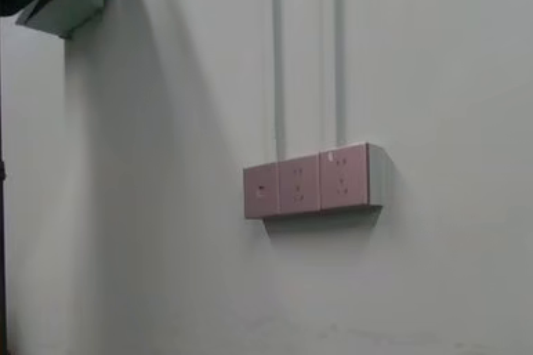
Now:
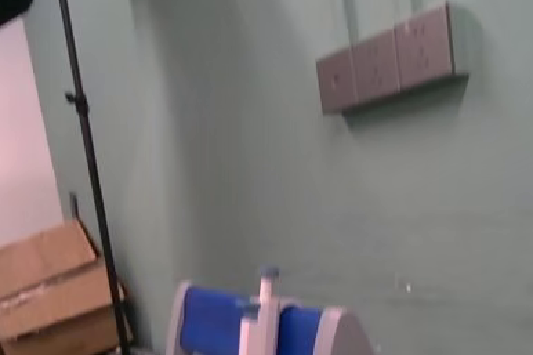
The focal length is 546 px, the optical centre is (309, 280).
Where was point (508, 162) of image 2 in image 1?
[410, 289]
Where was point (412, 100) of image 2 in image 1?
[329, 219]
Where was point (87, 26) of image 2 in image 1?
[14, 88]
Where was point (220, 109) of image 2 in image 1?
[142, 194]
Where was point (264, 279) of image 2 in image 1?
out of view
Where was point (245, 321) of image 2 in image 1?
out of view
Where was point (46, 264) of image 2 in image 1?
out of view
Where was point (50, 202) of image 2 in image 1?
out of view
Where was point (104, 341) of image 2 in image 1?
out of view
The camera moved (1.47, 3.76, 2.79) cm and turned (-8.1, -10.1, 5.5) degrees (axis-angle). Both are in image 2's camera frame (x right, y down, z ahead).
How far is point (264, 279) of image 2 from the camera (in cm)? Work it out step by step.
Same point in image 1: out of view, so can't triangulate
Depth by eye ≈ 45.8 cm
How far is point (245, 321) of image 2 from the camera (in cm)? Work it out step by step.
Same point in image 1: out of view, so can't triangulate
Depth by eye ≈ 45.2 cm
